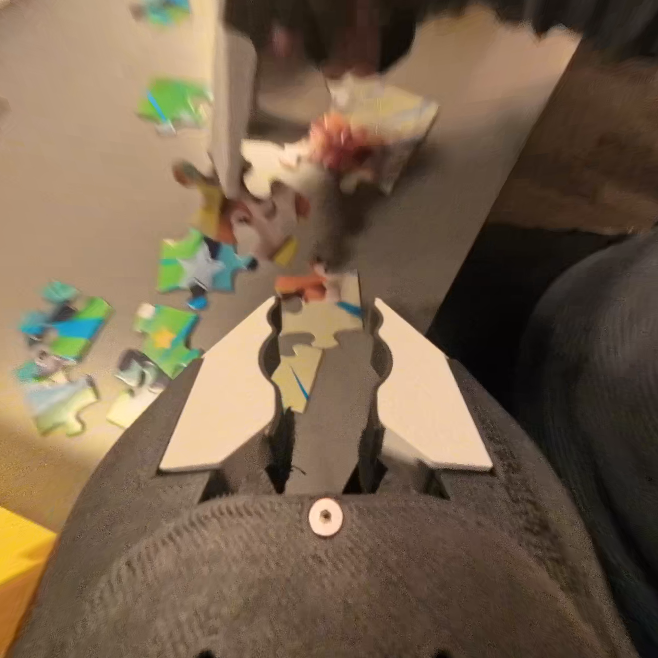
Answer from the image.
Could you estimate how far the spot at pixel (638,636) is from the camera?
15.7 cm.
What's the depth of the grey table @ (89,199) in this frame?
23.0 cm.
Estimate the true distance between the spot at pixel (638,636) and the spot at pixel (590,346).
16.6 cm.
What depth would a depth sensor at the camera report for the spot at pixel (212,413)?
7.4 cm.
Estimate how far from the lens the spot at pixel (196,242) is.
21.4 cm.
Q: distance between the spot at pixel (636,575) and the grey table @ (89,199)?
44.5 cm.
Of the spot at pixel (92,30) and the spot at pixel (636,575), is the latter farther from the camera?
No.
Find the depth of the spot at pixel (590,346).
18.7 cm.
